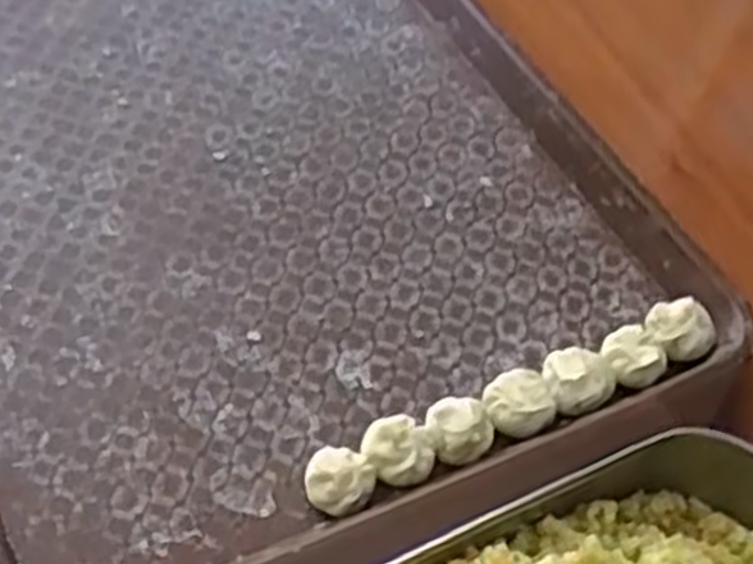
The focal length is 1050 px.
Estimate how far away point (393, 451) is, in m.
0.358
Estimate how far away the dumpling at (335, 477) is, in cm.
36.0
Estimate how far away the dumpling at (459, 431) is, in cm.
37.4
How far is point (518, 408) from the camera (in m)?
0.373
